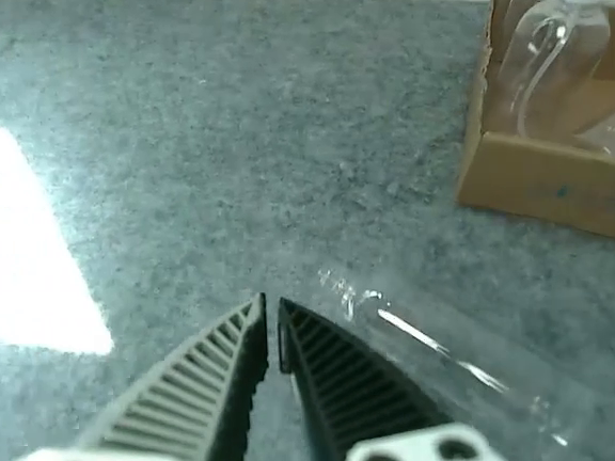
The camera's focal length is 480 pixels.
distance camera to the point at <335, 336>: 105 mm
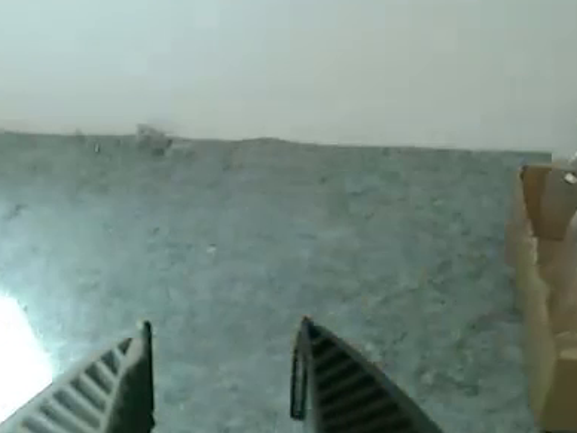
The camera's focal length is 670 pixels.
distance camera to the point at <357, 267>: 456 mm
